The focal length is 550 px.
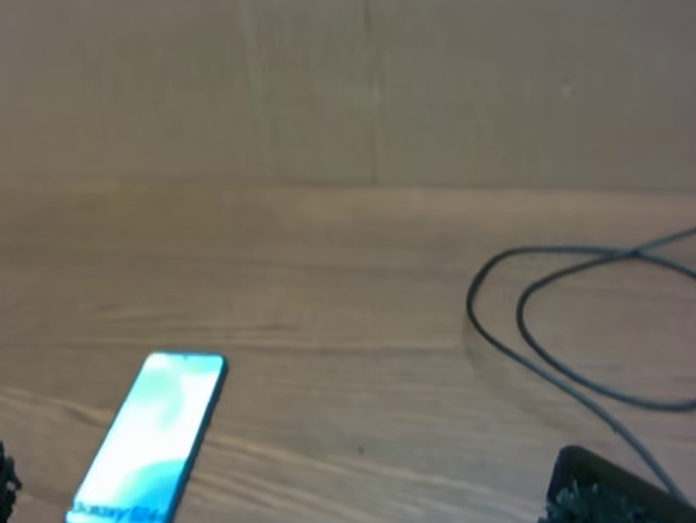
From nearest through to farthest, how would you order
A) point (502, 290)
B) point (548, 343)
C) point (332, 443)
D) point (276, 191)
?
point (332, 443) → point (548, 343) → point (502, 290) → point (276, 191)

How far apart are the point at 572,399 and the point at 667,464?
66 millimetres

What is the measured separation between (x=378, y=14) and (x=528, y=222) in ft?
0.851

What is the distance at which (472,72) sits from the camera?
0.578 metres

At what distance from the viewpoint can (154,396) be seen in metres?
0.429

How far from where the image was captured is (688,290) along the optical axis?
1.588ft

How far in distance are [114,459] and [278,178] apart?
41.8 cm

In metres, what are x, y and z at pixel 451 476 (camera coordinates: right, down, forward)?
(0.066, 0.139, 0.365)

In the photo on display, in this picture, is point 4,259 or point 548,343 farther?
point 4,259

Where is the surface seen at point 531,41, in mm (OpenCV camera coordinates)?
(173, -209, 550)

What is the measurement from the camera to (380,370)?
0.442 meters

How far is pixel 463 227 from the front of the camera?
0.587 meters

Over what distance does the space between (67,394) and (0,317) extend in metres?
0.164

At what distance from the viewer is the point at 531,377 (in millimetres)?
424

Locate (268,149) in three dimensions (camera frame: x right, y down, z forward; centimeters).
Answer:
(-10.1, -14.1, 68.7)

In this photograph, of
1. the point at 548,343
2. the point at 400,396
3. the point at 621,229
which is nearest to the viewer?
the point at 400,396

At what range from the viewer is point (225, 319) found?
0.507m

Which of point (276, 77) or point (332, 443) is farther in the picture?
point (276, 77)

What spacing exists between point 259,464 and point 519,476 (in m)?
0.172

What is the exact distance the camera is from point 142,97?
689 mm

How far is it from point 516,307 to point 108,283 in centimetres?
40.9

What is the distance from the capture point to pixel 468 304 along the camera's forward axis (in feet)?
1.609

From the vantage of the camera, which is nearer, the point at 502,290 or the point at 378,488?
the point at 378,488
